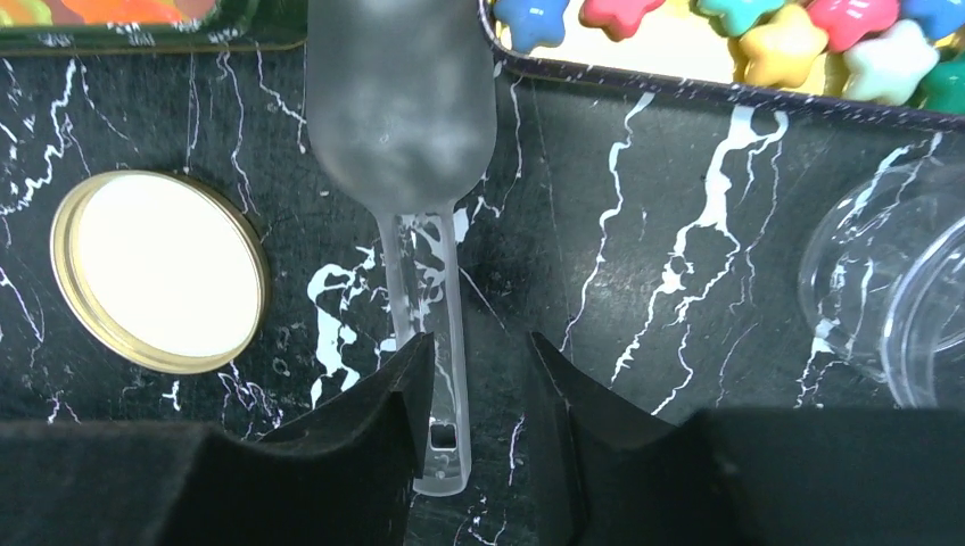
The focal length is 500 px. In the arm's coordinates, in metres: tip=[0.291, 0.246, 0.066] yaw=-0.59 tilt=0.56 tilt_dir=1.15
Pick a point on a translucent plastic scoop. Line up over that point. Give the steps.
Translucent plastic scoop: at (399, 91)
Spot straight below the gripper: (489, 287)
Gap right in the image ≈ -0.031 m
Gap up in the image ≈ 0.074 m
Image right, in the arm's axes = (cos(yaw), sin(yaw)) = (cos(-0.59), sin(-0.59)) = (0.831, -0.556)
Image up, in the arm's axes = (-sin(yaw), cos(yaw)) = (0.556, 0.831)
Move = gap right × image right + gap up × image up = -0.031 × (0.831, -0.556) + 0.074 × (0.556, 0.831) = (0.015, 0.079) m
Goal = tip + move = (0.291, 0.246) + (0.015, 0.079) = (0.306, 0.325) m
Length of the move = √(0.015² + 0.079²) = 0.080 m
Already lined up (within 0.02 m)? 0.080 ≥ 0.02, so no
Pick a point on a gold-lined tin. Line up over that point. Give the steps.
Gold-lined tin: at (146, 355)
Spot straight below the gripper: (489, 287)
Gap right in the image ≈ -0.149 m
Gap up in the image ≈ -0.032 m
Image right, in the arm's axes = (cos(yaw), sin(yaw)) = (cos(-0.59), sin(-0.59)) = (0.831, -0.556)
Image up, in the arm's axes = (-sin(yaw), cos(yaw)) = (0.556, 0.831)
Move = gap right × image right + gap up × image up = -0.149 × (0.831, -0.556) + (-0.032) × (0.556, 0.831) = (-0.142, 0.056) m
Goal = tip + move = (0.291, 0.246) + (-0.142, 0.056) = (0.149, 0.302) m
Length of the move = √((-0.142)² + 0.056²) = 0.153 m
Already lined up (within 0.02 m)? 0.153 ≥ 0.02, so no
